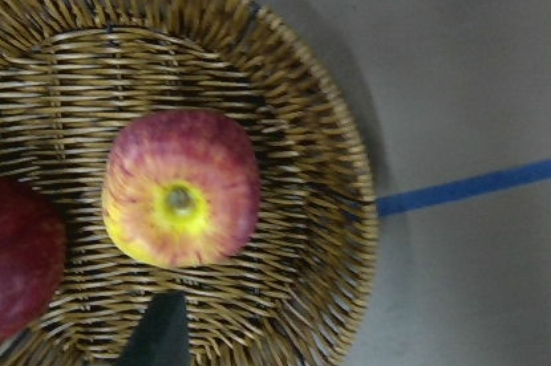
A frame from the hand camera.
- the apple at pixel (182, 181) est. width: 0.06 m
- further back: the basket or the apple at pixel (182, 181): the basket
